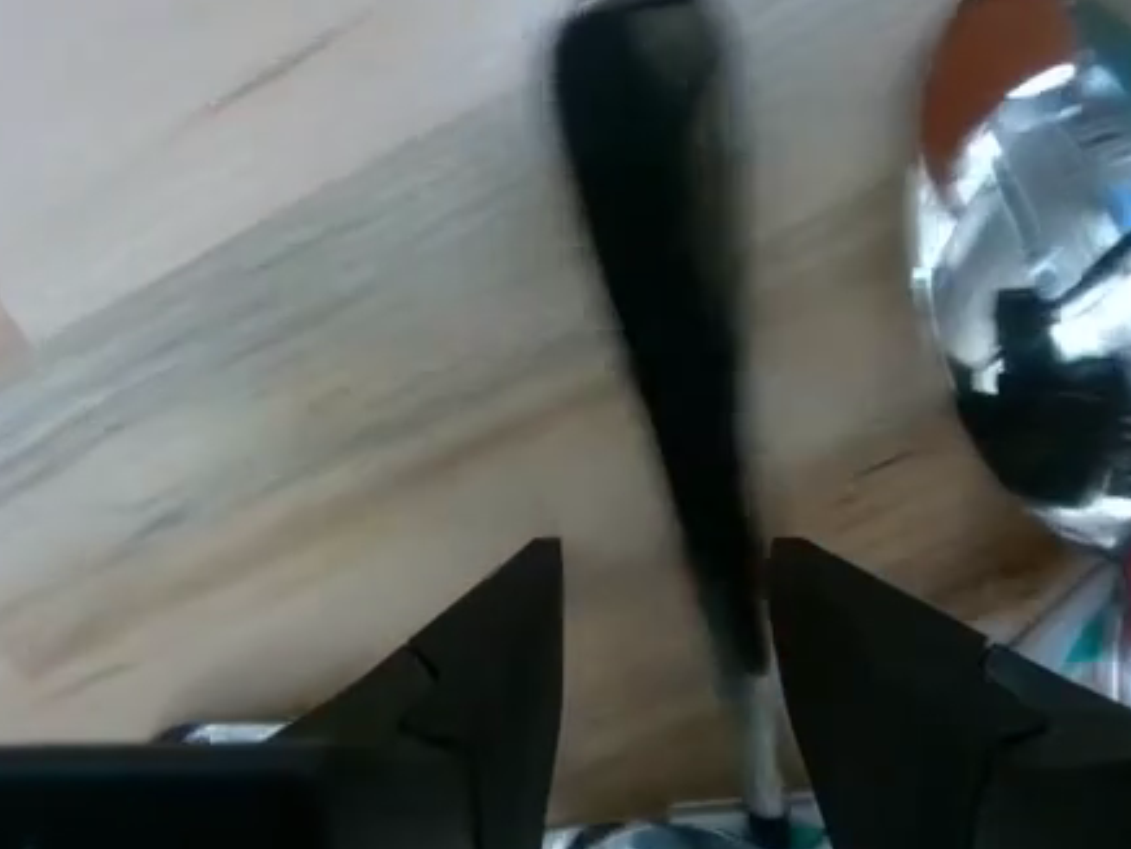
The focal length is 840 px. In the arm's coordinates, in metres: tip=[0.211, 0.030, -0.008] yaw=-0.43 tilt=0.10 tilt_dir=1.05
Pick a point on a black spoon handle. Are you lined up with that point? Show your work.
Black spoon handle: pixel (660, 401)
Spot straight below the gripper: (667, 564)
Gap right in the picture ≈ -0.002 m
Gap up in the picture ≈ 0.023 m
Picture right, in the arm's axes = (cos(yaw), sin(yaw)) = (cos(-0.43), sin(-0.43)) = (0.909, -0.417)
Picture up, in the arm's axes = (-sin(yaw), cos(yaw)) = (0.417, 0.909)
Move = gap right × picture right + gap up × picture up = -0.002 × (0.909, -0.417) + 0.023 × (0.417, 0.909) = (0.008, 0.022) m
Target = tip + move = (0.211, 0.030) + (0.008, 0.022) = (0.219, 0.052) m
Length of the move = √(0.008² + 0.022²) = 0.023 m
Lined up (within 0.02 m)? 0.023 ≥ 0.02, so no
